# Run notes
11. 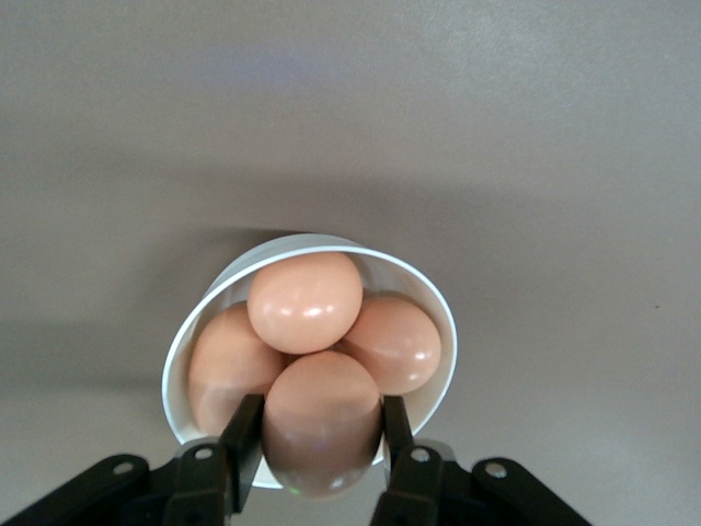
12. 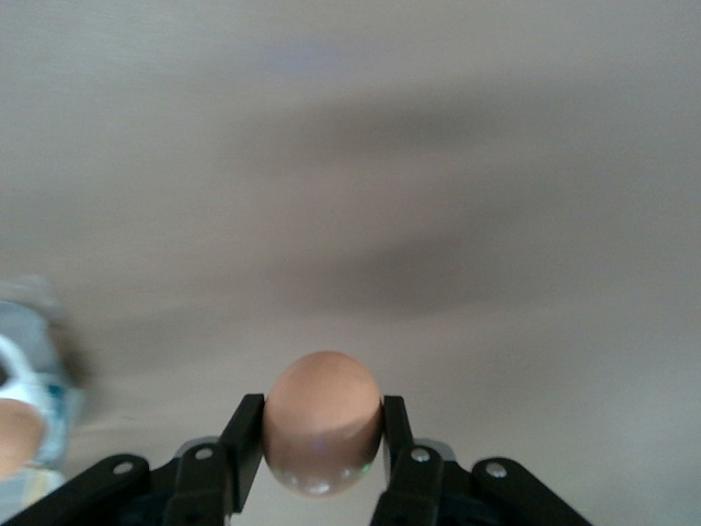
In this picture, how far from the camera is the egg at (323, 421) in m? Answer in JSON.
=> {"value_m": 0.130}
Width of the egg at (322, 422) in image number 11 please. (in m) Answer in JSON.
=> {"value_m": 0.038}
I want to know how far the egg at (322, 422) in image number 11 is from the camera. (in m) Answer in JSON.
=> {"value_m": 0.130}
